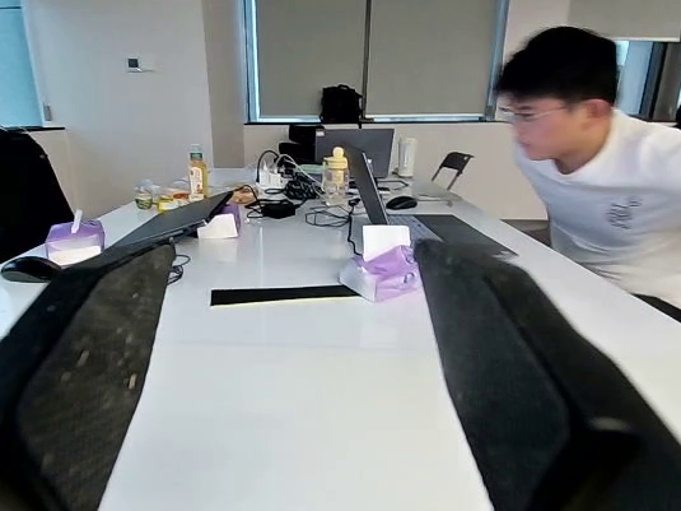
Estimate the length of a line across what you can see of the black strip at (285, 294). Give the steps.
Actual span ~ 23.9 cm
Endpoints: (210, 298), (355, 292)
Span in the image = sqrt((355 - 210)**2 + (298 - 292)**2) = 145 px
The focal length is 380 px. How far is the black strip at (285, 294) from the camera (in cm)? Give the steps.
Distance = focal length * actual span / span in the image = 380 * 23.9 / 145 = 62.6 cm
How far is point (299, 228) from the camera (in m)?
1.003
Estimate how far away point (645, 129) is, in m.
0.743
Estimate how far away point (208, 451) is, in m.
0.342
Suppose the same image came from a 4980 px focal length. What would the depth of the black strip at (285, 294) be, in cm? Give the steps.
Distance = focal length * actual span / span in the image = 4980 * 23.9 / 145 = 820.8 cm
